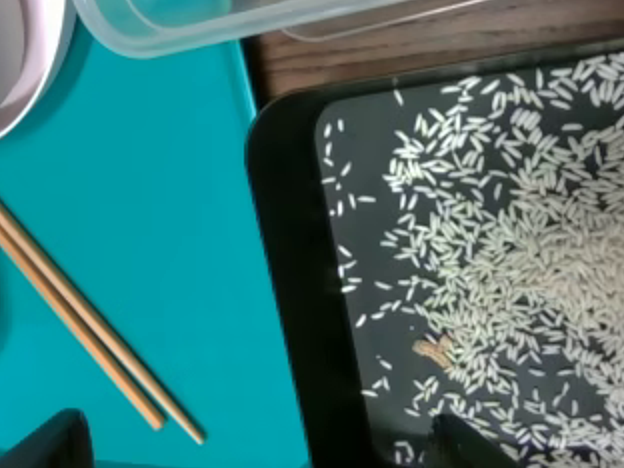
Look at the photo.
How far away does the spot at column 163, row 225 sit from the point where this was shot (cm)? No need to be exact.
Maybe 30 centimeters.
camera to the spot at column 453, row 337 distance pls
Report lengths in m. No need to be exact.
That's 0.27 meters.
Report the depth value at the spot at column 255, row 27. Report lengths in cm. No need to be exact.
The depth is 15 centimeters.
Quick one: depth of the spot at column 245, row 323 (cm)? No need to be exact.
It's 30 centimeters away.
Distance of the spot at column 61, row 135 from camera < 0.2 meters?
No.
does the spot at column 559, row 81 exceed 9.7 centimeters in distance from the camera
Yes.
